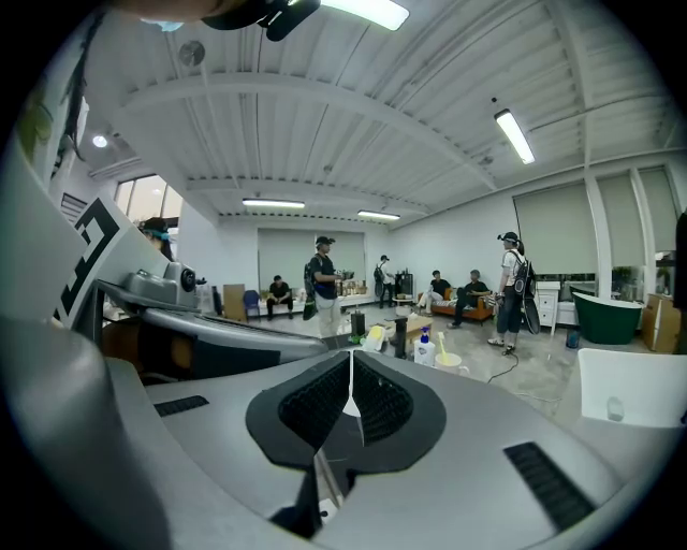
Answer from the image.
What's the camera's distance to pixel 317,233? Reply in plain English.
I'd say 4.74 meters.
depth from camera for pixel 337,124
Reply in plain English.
Its depth is about 1.46 meters.
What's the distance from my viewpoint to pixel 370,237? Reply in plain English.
It's 5.32 meters away.
